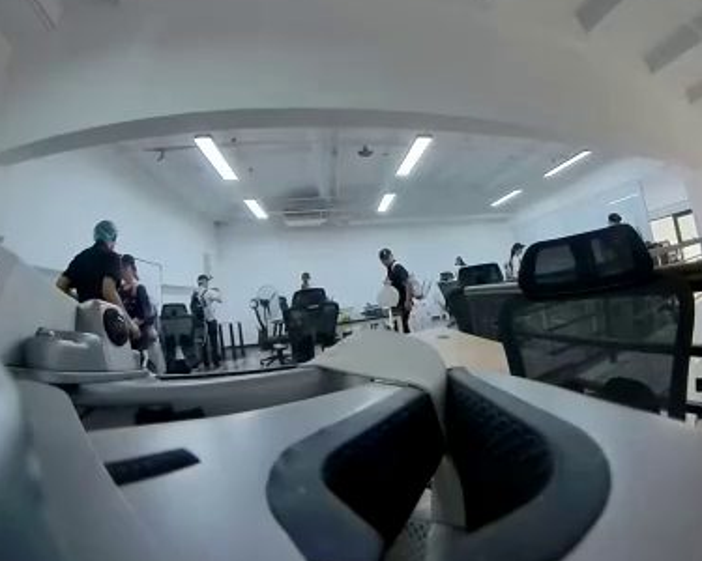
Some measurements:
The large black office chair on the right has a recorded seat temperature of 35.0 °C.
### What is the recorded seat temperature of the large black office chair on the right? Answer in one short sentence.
Its recorded seat temperature is 35.0 °C.

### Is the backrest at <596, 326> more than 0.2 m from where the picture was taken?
Yes.

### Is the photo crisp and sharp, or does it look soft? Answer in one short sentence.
The photo looks soft and slightly blurry rather than crisp.

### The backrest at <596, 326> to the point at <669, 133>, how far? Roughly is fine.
Just about 4.0 m.

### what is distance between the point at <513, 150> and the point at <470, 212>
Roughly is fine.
The distance is about 1.6 m.

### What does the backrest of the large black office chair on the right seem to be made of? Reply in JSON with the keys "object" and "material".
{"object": "office chair backrest", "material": "mesh"}

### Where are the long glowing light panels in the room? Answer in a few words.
on the ceiling

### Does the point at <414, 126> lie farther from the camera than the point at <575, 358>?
Yes.

